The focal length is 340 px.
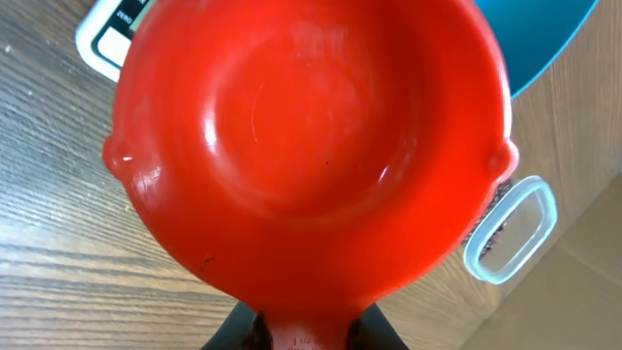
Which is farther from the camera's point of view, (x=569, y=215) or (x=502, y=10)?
(x=569, y=215)

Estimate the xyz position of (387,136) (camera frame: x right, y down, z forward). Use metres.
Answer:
(0.022, -0.011, 0.095)

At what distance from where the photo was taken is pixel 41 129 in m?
0.16

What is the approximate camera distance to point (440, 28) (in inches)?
3.09

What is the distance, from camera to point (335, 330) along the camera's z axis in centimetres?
6.9

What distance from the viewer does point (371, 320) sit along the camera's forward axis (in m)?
0.07

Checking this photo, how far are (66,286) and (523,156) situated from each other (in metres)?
0.51

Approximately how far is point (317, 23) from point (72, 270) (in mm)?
215

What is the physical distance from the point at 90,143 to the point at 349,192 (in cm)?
15.5

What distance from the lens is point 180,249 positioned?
79 mm

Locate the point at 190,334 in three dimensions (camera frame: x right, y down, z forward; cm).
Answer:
(-10.4, 13.8, 28.9)

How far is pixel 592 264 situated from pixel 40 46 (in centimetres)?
93.5

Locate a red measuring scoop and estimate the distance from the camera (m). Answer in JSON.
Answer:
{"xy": [313, 134], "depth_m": 0.094}

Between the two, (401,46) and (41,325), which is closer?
(401,46)

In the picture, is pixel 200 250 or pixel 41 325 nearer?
pixel 200 250

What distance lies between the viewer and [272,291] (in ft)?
0.25

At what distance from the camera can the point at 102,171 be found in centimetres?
18.8

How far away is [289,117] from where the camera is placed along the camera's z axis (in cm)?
9.3
